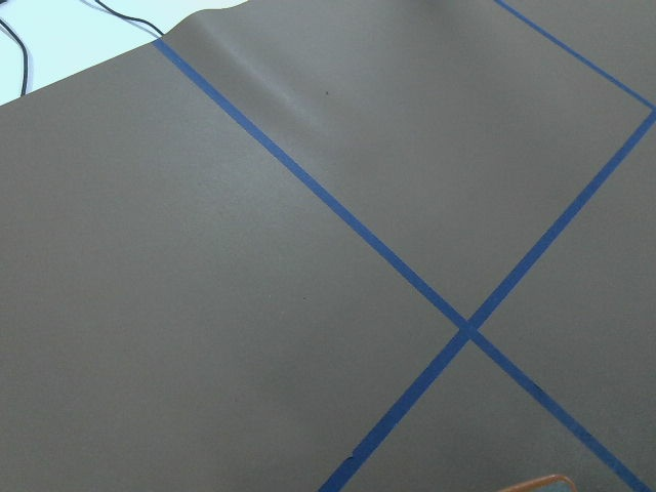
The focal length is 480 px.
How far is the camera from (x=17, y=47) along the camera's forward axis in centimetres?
57.3

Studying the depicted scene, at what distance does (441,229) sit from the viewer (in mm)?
416

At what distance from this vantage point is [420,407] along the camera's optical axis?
1.101 feet

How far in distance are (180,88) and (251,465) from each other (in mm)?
331

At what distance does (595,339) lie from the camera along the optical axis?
15.25 inches

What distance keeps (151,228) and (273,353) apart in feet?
0.446

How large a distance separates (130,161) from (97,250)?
0.280 feet

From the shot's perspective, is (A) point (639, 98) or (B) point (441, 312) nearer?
(B) point (441, 312)

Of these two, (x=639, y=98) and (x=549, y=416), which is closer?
(x=549, y=416)

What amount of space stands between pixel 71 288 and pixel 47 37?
424 mm

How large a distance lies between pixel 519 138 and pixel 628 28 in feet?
1.028

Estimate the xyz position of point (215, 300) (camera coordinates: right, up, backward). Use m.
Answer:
(-0.082, -0.039, -0.347)

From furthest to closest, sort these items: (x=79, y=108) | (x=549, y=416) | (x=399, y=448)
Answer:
(x=79, y=108) > (x=549, y=416) > (x=399, y=448)

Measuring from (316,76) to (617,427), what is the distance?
404 millimetres

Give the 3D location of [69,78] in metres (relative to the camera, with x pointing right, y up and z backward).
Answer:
(-0.232, 0.152, -0.424)

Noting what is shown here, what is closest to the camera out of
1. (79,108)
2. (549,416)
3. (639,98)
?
(549,416)

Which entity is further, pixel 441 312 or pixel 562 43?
pixel 562 43

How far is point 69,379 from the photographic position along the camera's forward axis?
0.304 m

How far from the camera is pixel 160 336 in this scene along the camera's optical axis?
1.076 feet

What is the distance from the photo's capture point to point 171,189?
38.7cm

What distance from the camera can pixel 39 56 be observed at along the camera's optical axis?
572 millimetres

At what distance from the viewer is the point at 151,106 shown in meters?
0.425

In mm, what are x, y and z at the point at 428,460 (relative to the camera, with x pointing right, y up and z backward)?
(68, -143, -319)
